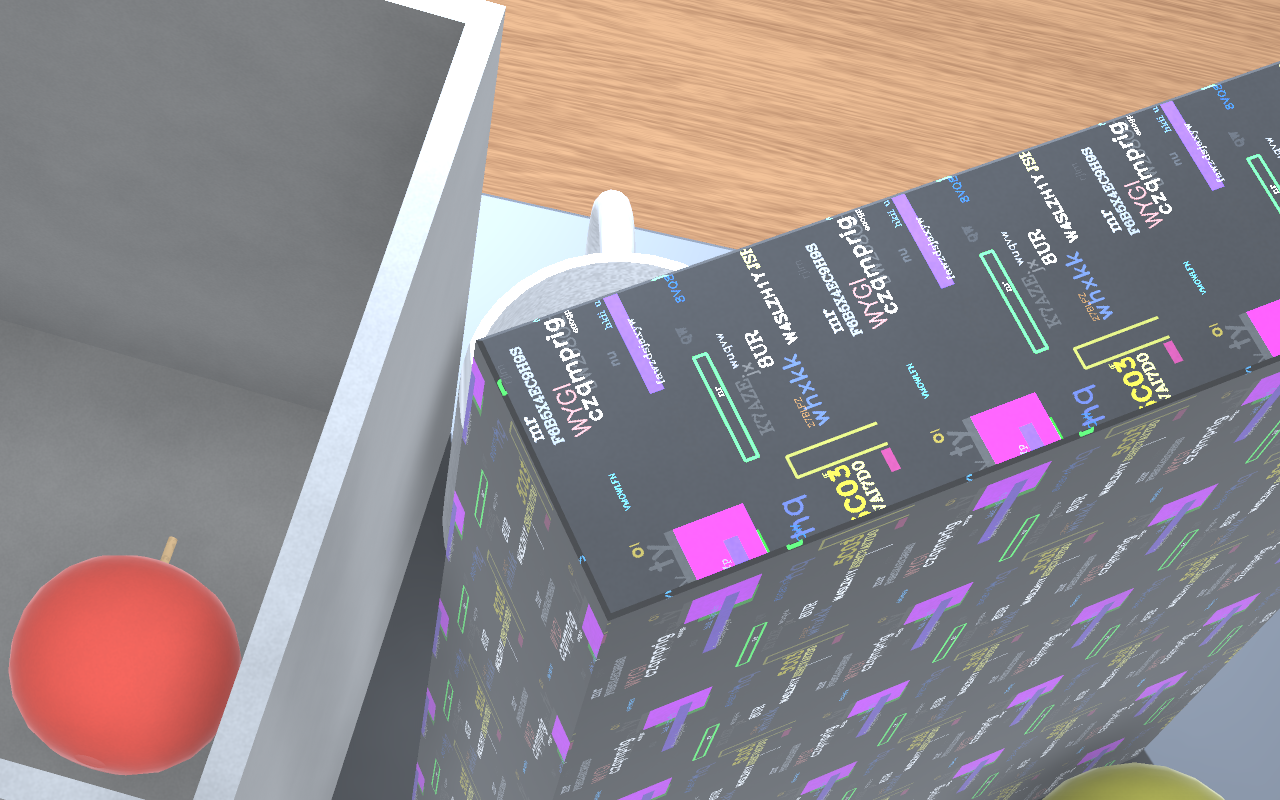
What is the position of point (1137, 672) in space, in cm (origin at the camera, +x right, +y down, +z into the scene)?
(12.2, 6.7, 61.7)

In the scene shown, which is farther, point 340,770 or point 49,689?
point 340,770

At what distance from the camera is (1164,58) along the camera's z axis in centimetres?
176.0

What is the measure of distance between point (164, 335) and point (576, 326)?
0.340m

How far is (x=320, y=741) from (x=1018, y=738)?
17.3 centimetres

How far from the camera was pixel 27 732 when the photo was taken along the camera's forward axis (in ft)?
2.269

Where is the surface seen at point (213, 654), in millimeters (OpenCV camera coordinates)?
(-111, 67, 657)

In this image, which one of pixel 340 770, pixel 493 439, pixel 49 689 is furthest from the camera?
pixel 340 770

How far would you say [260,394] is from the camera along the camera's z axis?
74.5 centimetres

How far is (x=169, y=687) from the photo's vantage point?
64.7 centimetres

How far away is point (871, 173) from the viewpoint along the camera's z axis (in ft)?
5.540

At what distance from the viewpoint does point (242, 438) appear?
738 mm

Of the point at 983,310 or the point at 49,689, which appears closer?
the point at 983,310

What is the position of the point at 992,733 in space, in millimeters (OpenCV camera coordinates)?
(85, 80, 605)

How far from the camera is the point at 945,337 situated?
1.375ft

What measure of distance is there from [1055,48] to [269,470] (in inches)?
44.28

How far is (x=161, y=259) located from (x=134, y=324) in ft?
0.150

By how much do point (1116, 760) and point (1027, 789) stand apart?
3.7 cm

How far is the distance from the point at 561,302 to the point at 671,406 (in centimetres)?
29.6

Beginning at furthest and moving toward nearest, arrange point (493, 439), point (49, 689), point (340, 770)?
1. point (340, 770)
2. point (49, 689)
3. point (493, 439)

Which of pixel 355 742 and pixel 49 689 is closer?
pixel 49 689

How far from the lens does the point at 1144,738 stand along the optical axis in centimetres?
70.8

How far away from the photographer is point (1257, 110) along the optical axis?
1.467ft
